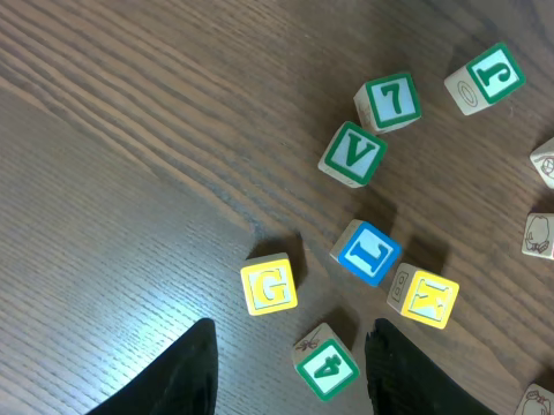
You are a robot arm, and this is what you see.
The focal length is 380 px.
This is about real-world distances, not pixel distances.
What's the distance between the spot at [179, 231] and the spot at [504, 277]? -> Around 9.0 inches.
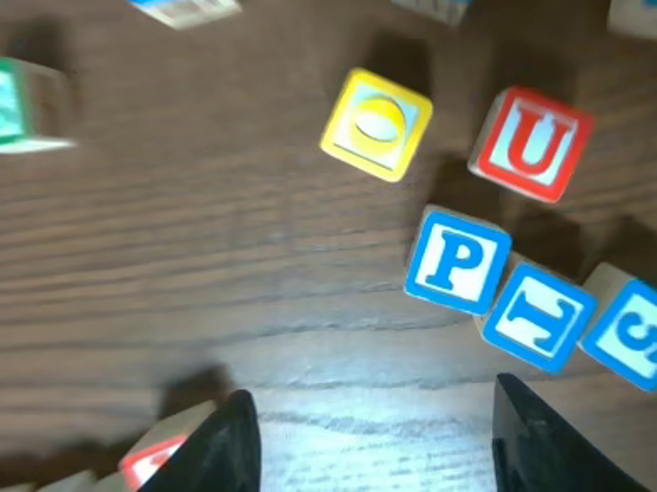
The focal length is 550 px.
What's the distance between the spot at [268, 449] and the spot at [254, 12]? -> Around 7.1 inches.
